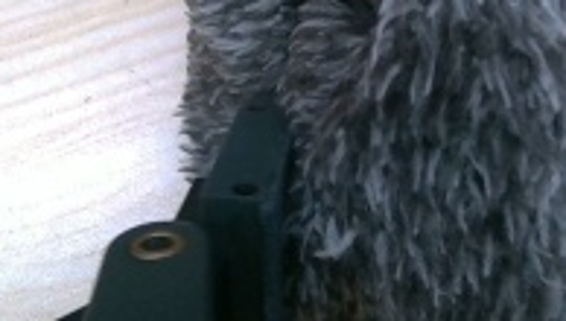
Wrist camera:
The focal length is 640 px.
So how much further back is the point at (x=51, y=287) than the grey fluffy cloth at pixel (x=462, y=100), then? Tell me briefly. -> Approximately 0.059 m.
At what distance from the camera does the point at (x=544, y=214) appear? Tell me briefly. -> Close to 0.070 m.
Which has the larger depth value, the point at (x=357, y=205) or the point at (x=86, y=185)? Answer in a sentence. -> It would be the point at (x=86, y=185).
What depth does the camera see the point at (x=549, y=51) at? Answer in a sentence. -> I'd estimate 0.068 m.
What's the depth to the point at (x=506, y=220)? Tell me briefly. -> Around 0.071 m.
Distance of the point at (x=188, y=179) from camera < 0.1 m? Answer yes or no. -> no
How far would I have to move to get from the point at (x=357, y=205) to the grey fluffy cloth at pixel (x=462, y=100) in a straight line? Tell me briefly. -> Close to 0.018 m.
